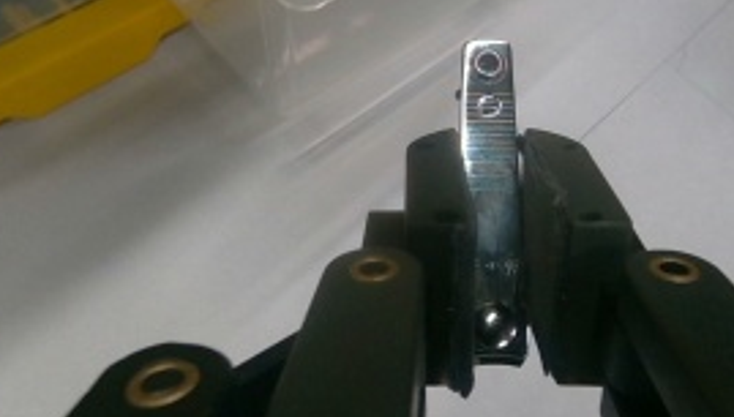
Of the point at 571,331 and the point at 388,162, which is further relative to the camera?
the point at 388,162

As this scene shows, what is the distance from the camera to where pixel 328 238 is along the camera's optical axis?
0.231 metres

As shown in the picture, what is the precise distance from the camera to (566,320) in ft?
0.279

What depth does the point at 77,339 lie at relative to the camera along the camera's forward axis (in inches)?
8.31

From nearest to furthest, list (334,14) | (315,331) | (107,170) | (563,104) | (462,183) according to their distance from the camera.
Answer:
(315,331) → (462,183) → (334,14) → (107,170) → (563,104)

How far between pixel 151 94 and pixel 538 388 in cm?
19.3

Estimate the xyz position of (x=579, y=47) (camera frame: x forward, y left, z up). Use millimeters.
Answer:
(282, -105, 79)

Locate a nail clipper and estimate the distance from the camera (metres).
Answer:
(492, 167), 0.109 metres

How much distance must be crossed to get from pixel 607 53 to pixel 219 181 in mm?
191

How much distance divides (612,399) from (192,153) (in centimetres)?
20.0

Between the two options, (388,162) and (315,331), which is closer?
(315,331)

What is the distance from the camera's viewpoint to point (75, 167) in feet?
0.786

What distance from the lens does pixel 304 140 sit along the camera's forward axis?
250mm

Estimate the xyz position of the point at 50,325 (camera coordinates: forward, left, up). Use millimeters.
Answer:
(213, 105, -40)

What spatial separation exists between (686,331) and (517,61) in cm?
23.1

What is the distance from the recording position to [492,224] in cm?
10.6

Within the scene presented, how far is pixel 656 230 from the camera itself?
24.1cm

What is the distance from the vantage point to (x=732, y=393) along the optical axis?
2.08 inches
